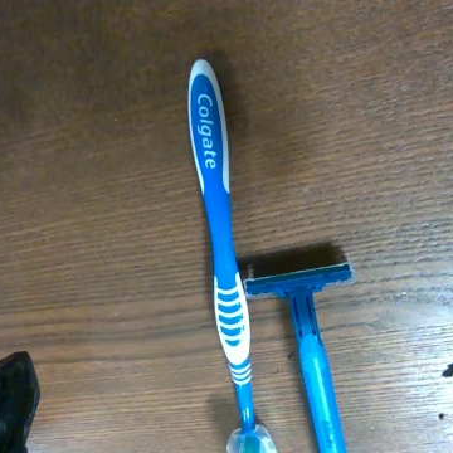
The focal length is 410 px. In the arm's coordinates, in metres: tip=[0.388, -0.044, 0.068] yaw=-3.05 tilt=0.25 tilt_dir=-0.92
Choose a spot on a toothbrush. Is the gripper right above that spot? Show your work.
Toothbrush: at (233, 321)
Where the gripper would land: (255, 278)
Error right in the picture ≈ -0.008 m
Error up in the picture ≈ -0.017 m
Picture right, in the arm's axes = (cos(yaw), sin(yaw)) = (cos(-3.05), sin(-3.05)) = (-0.996, -0.091)
Picture up, in the arm's axes = (-sin(yaw), cos(yaw)) = (0.091, -0.996)
Move = error right × picture right + error up × picture up = -0.008 × (-0.996, -0.091) + (-0.017) × (0.091, -0.996) = (0.006, 0.018) m
New position = tip + move = (0.388, -0.044) + (0.006, 0.018) = (0.394, -0.026) m
Distance to move = √(0.006² + 0.018²) = 0.019 m
Lined up (within 0.02 m)? 0.019 < 0.02, so yes
